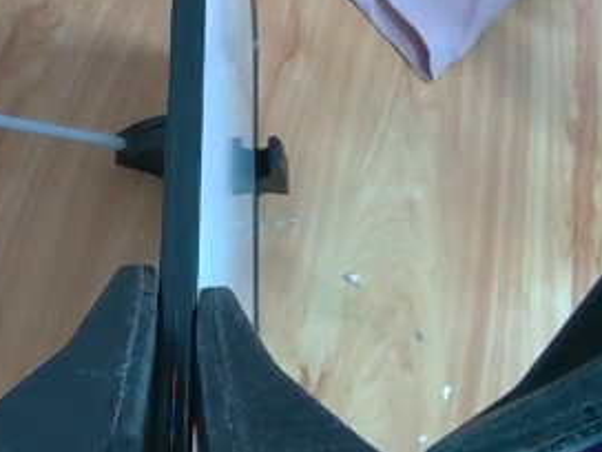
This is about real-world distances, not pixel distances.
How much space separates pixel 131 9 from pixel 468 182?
18.6cm

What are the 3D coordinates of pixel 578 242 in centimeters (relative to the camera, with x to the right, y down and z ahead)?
(13.9, 0.8, 51.0)

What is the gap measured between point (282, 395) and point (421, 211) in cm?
36.3

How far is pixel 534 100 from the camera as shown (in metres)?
0.53

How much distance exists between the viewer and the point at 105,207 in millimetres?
358

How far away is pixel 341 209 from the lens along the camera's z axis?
0.43m

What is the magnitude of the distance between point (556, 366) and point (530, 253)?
286 mm

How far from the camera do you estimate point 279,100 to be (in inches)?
16.87

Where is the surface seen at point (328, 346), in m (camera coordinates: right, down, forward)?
(0.010, 0.049, 0.396)

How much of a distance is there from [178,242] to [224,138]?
53 millimetres

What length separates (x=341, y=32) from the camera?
1.535 feet

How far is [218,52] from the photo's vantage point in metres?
0.17

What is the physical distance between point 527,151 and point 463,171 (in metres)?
0.05

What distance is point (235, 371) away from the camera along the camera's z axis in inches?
4.03

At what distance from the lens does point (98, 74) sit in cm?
37.8

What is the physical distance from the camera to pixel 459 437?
0.18 metres

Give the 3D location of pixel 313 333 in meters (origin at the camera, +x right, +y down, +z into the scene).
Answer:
(0.004, 0.043, 0.394)
